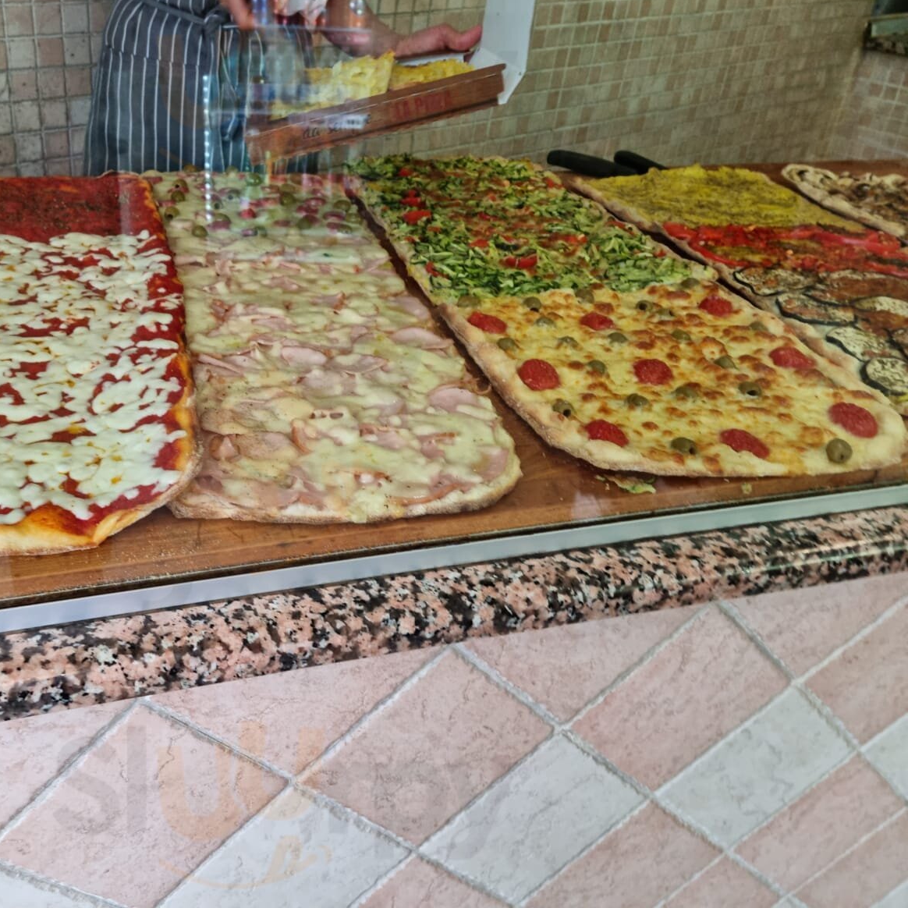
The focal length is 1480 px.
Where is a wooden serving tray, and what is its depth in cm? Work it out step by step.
Location: (373, 115)
Endpoints: (246, 146), (502, 83)
Apparent span = sqrt((502 - 246)**2 + (146 - 83)**2) = 264 px
Actual span ~ 25.5 cm
Distance from the camera = focal length * actual span / apparent span = 1480 * 25.5 / 264 = 143.0 cm
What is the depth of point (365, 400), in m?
1.39
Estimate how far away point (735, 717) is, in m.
1.39
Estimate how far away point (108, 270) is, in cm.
158.2
